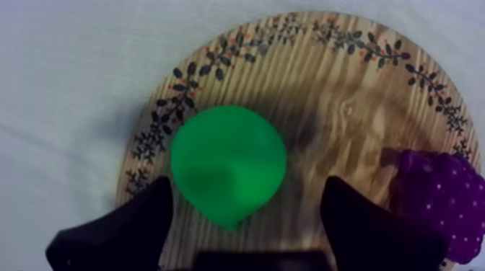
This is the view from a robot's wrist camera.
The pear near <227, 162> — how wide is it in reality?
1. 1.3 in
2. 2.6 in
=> 2.
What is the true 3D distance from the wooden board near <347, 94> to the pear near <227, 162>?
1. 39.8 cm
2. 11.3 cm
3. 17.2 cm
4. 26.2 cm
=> 2.
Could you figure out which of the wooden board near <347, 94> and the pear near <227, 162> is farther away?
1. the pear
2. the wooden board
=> 2.
